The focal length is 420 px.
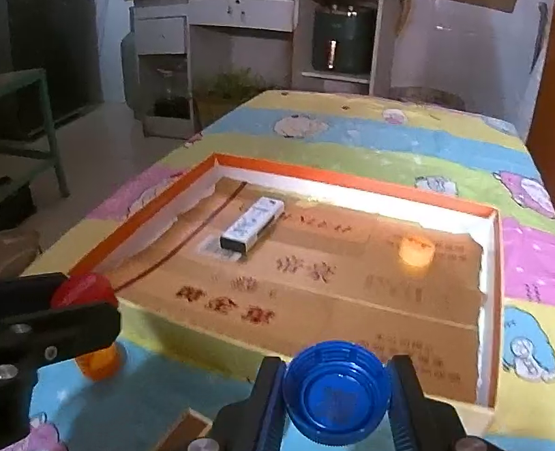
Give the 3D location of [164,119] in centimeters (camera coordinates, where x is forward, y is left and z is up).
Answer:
(202.9, 58.0, 53.9)

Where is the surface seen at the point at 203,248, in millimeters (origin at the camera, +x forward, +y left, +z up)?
(358, 64, -19)

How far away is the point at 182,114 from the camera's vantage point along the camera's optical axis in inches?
79.61

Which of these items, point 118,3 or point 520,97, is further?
point 118,3

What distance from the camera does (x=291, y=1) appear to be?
145.4 cm

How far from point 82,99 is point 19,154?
3.852 feet

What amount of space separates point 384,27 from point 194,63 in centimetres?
85.9

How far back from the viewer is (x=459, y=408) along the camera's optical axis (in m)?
0.184

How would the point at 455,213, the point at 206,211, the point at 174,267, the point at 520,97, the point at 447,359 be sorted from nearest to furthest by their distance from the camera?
the point at 447,359
the point at 174,267
the point at 455,213
the point at 206,211
the point at 520,97

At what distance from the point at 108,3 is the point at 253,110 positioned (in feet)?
7.806

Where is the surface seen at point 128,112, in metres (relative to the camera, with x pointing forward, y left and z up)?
(2.499, 0.965, 0.721)

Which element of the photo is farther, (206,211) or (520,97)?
(520,97)

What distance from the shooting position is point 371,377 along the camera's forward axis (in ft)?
0.343

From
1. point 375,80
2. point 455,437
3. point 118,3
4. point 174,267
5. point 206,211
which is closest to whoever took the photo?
point 455,437

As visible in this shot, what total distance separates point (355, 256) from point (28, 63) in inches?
105.81

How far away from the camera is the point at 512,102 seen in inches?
67.94

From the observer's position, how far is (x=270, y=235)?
1.227 feet

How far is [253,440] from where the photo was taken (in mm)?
75

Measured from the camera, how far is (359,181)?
40.0 centimetres

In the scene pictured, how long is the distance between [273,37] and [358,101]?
1.298m

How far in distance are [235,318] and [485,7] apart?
1939 mm

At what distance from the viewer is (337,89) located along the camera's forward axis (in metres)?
1.671

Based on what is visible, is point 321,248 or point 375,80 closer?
point 321,248
